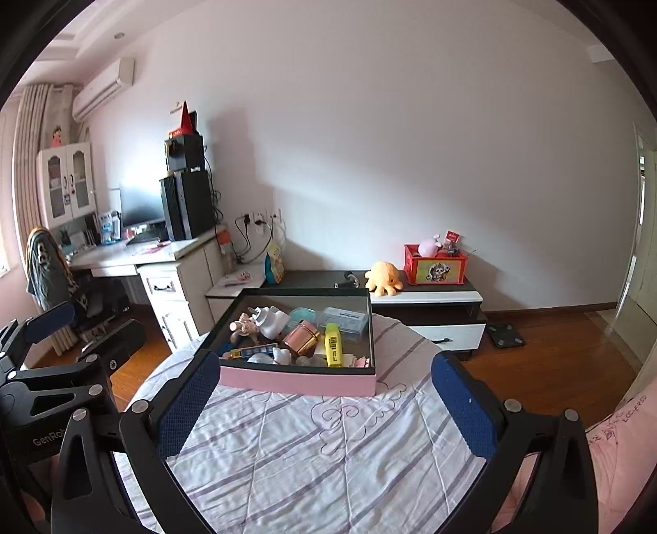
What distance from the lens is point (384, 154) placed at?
124.1 cm

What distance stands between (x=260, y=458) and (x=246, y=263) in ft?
4.63

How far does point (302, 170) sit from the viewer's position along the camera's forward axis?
1328 mm

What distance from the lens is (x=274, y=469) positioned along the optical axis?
23.6 cm

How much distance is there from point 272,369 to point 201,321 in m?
1.09

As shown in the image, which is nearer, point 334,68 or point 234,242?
point 334,68

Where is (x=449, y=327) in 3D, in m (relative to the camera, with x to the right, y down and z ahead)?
(0.652, 0.238, 1.183)

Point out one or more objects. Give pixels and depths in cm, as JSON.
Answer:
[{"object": "yellow plush", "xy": [383, 277], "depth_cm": 122.5}, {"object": "white plug adapter", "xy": [269, 321], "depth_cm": 42.8}, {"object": "striped white cloth", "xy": [312, 452], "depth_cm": 26.0}, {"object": "low black-and-white cabinet", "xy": [427, 296], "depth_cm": 118.9}, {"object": "yellow highlighter", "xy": [334, 345], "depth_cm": 38.7}, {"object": "rose-gold cylinder", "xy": [302, 338], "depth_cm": 40.3}]

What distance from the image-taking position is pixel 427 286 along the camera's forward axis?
4.184ft

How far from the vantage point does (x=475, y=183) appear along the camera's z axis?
122.4 cm

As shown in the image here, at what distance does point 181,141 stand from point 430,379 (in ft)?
4.80

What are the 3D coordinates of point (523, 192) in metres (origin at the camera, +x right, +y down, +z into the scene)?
(1.291, -0.577, 1.175)

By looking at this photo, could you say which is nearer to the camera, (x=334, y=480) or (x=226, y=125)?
(x=334, y=480)

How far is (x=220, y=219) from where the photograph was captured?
1.49 meters

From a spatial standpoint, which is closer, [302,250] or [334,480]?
[334,480]

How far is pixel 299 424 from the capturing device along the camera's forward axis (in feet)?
0.99

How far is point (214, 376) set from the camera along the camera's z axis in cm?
10.3

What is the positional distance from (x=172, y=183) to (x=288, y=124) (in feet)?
2.34
